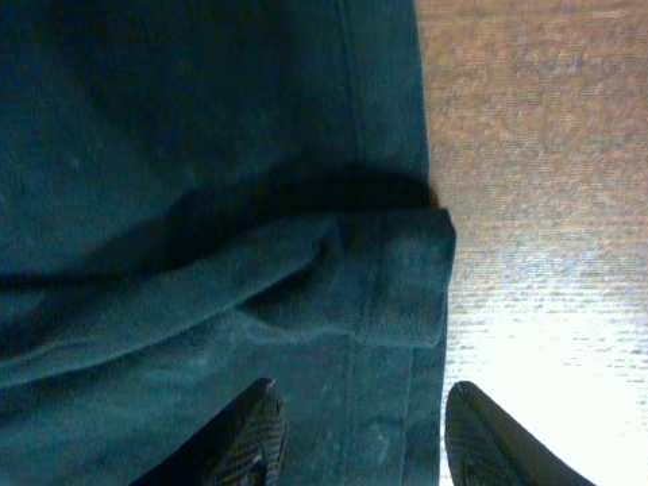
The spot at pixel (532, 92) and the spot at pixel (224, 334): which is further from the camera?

The spot at pixel (224, 334)

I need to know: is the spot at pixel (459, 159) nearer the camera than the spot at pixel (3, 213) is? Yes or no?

Yes

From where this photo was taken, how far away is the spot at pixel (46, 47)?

Around 150 mm

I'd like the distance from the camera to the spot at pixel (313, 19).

Around 137 mm

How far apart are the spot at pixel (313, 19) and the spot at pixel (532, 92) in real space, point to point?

Around 73 mm

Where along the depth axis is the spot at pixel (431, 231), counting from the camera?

Around 129 mm

